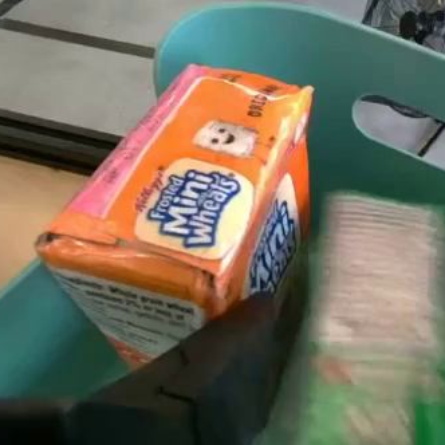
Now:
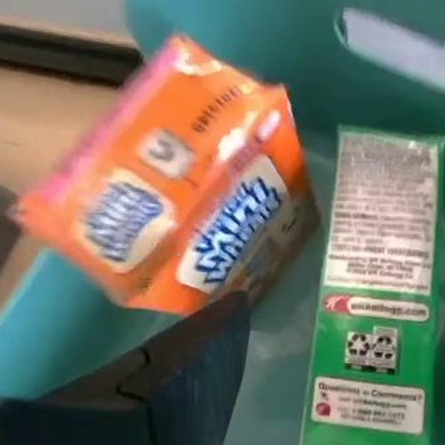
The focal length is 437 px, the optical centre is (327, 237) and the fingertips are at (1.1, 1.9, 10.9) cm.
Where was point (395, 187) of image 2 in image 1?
[402, 249]
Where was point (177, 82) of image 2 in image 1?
[214, 84]
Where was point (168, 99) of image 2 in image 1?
[209, 97]
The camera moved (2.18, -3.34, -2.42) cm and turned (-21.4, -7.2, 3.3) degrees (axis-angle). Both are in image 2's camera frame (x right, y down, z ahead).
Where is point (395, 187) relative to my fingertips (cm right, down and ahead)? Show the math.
Match in image 1: (402, 249)
Lens distortion: small
Corrected for the turn = (402, 249) rotated by (21.4, 7.2, -3.3) degrees = (463, 70)
Parallax in y = 70 - 187 = -117 px
Pixels from centre = 70 - 237 = -167 px
Depth = (focal length * move down - pixels from centre * move ahead) / parallax = (437 * (-3.34) - (-167) * (-2.42)) / (-117) = (-1459.58 - 404.14) / (-117) = -1863.72 / (-117) = 15.9 cm
Right of the camera = (x - centre x) * depth / focal length = (395 - 327) * 15.9 / 437 = 2.5 cm
Down from the camera = (y - centre y) * depth / focal length = (187 - 237) * 15.9 / 437 = -1.8 cm
From the fingertips = (right, down, depth) - fingertips = (2.5, -1.8, 15.9) - (1.1, 1.9, 10.9) = (1.4, -3.7, 5.0) cm
Is that point where the fingertips would close? no
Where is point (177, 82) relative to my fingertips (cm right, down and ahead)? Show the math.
Match in image 1: (214, 84)
Lens distortion: small
Corrected for the turn = (214, 84) rotated by (21.4, 7.2, -3.3) degrees = (237, -123)
Parallax in y = -123 - 82 = -205 px
Pixels from centre = -123 - 237 = -360 px
Depth = (focal length * move down - pixels from centre * move ahead) / parallax = (437 * (-3.34) - (-360) * (-2.42)) / (-205) = (-1459.58 - 871.2) / (-205) = -2330.78 / (-205) = 11.4 cm
Right of the camera = (x - centre x) * depth / focal length = (177 - 327) * 11.4 / 437 = -3.9 cm
Down from the camera = (y - centre y) * depth / focal length = (82 - 237) * 11.4 / 437 = -4.0 cm
From the fingertips = (right, down, depth) - fingertips = (-3.9, -4.0, 11.4) - (1.1, 1.9, 10.9) = (-5.0, -5.9, 0.5) cm
Is that point where the fingertips would close? no
